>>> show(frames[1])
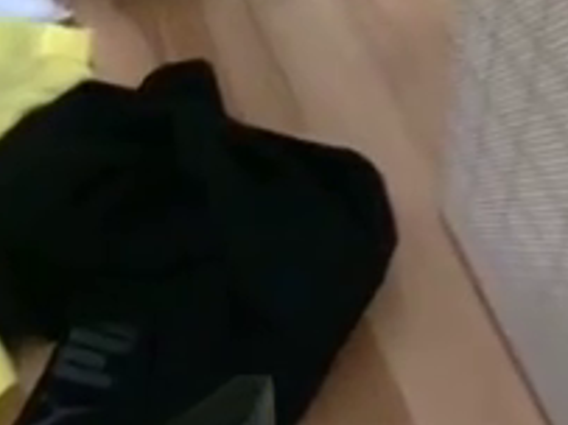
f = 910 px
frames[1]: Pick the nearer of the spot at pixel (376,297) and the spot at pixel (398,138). the spot at pixel (376,297)
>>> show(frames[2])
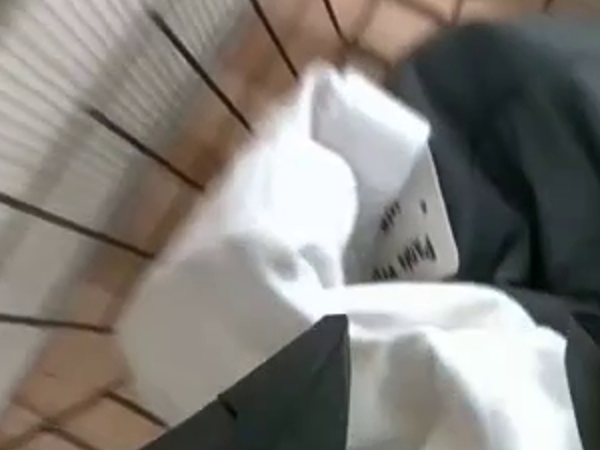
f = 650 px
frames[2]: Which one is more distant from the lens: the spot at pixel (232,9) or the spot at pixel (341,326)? the spot at pixel (232,9)
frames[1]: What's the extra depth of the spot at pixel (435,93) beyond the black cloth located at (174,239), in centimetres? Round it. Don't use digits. fourteen centimetres
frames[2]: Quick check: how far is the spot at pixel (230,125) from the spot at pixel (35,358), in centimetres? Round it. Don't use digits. ten centimetres
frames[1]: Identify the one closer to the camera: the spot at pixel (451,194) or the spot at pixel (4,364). the spot at pixel (4,364)
